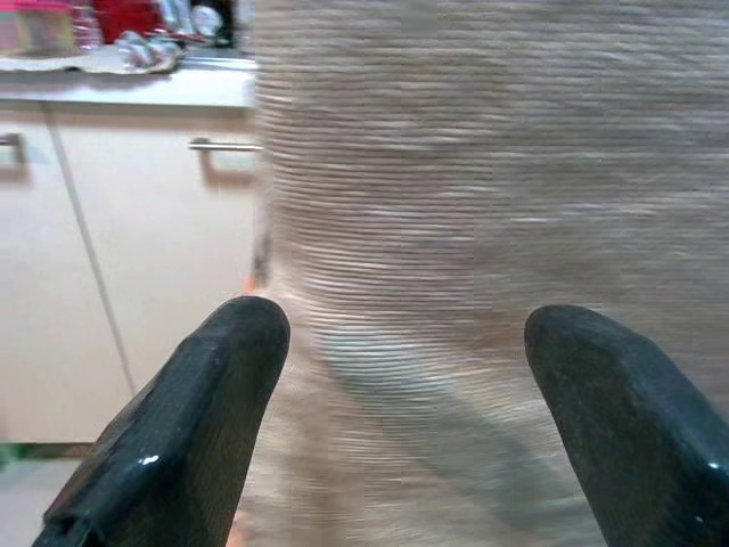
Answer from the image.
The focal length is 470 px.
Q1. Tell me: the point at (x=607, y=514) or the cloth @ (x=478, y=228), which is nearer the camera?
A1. The point at (x=607, y=514).

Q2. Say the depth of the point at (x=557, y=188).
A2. 9.7 centimetres.

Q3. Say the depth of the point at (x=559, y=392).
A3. 8.7 centimetres.

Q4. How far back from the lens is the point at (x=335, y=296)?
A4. 11.7 centimetres.

